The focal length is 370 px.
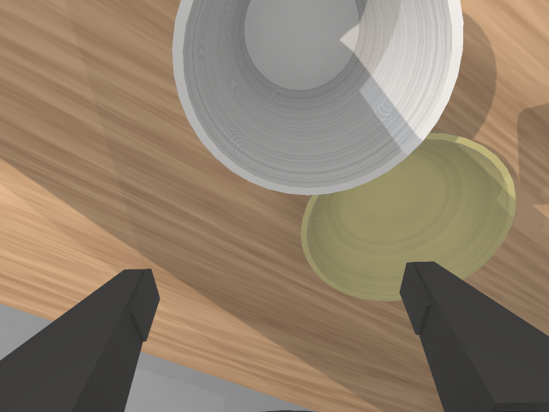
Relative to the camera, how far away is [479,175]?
0.19m

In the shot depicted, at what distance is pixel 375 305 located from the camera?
0.28 meters

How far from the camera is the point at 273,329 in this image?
0.30 meters

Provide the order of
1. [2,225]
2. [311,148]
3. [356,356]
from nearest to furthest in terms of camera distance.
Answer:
[311,148], [2,225], [356,356]

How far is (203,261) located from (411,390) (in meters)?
0.24

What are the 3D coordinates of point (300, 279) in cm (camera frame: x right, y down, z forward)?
(1.9, 5.3, 26.4)

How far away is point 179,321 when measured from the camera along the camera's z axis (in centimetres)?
29.1

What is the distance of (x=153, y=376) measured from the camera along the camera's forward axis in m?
0.59

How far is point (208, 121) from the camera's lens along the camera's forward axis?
122 mm

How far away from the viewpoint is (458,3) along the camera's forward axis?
0.10 metres

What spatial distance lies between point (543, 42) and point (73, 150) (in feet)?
0.81

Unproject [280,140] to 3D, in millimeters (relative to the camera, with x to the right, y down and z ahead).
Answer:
(3, -27, 149)

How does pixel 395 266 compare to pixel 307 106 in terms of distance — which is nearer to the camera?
pixel 307 106

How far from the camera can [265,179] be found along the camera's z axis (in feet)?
0.42

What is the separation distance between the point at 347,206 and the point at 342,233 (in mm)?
18

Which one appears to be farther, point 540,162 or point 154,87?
point 540,162

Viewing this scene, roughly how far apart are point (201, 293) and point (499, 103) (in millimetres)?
224
